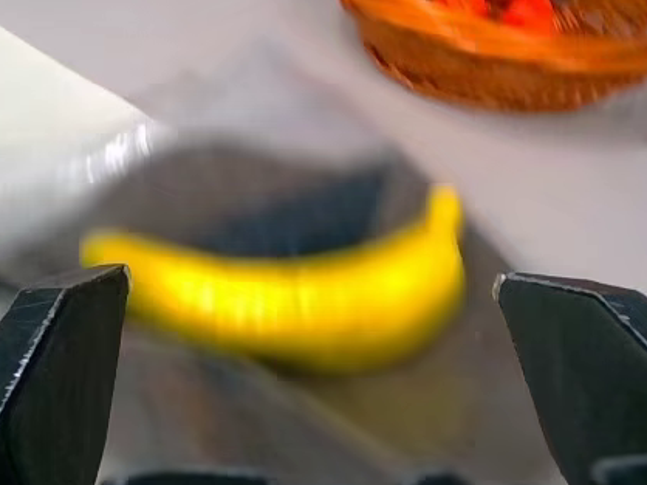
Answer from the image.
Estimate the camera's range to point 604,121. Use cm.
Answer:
41.5 centimeters
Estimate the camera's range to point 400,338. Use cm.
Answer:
21.5 centimeters
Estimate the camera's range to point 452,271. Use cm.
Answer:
22.3 centimeters
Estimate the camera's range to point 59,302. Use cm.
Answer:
7.2 centimeters
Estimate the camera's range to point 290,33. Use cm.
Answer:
46.4 centimeters
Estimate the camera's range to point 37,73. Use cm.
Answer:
39.4 centimeters
